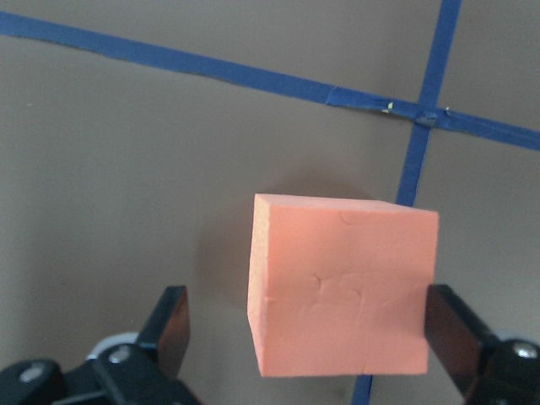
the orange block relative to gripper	right: 11 mm; up: 20 mm; back: 20 mm
